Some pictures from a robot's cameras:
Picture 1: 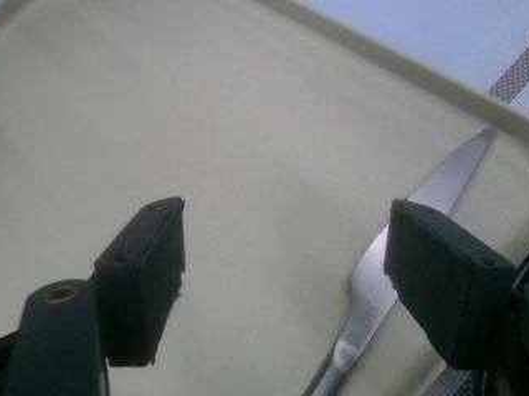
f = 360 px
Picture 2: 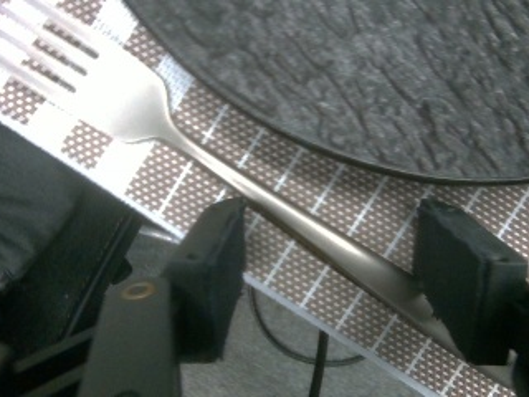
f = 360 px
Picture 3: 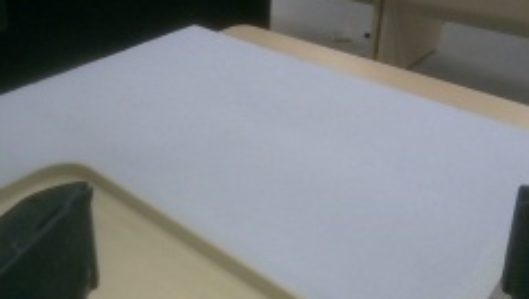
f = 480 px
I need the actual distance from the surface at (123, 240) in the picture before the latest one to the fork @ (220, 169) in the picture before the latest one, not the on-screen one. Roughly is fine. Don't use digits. twenty centimetres
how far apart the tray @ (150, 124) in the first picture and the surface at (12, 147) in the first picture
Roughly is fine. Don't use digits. ten centimetres
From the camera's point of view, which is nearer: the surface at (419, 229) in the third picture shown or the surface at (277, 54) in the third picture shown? the surface at (419, 229) in the third picture shown
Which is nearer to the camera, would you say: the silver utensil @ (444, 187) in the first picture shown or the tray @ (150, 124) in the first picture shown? the silver utensil
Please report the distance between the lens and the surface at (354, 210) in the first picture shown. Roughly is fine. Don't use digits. seventeen centimetres
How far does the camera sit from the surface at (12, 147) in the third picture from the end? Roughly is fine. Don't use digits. twenty-three centimetres
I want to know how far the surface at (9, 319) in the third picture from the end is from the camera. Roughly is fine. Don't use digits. nineteen centimetres
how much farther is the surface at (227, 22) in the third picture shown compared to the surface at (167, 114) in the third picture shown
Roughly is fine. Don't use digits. ninety-eight centimetres
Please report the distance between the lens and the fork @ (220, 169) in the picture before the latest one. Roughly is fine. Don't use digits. eleven centimetres
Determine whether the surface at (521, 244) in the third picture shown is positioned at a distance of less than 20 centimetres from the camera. yes
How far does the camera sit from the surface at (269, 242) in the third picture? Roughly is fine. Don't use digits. thirty-three centimetres
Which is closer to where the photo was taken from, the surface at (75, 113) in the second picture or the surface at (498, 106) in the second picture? the surface at (498, 106) in the second picture
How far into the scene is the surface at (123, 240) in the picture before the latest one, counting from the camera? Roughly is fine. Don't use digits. twenty-eight centimetres
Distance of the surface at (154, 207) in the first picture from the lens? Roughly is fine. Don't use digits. nine centimetres
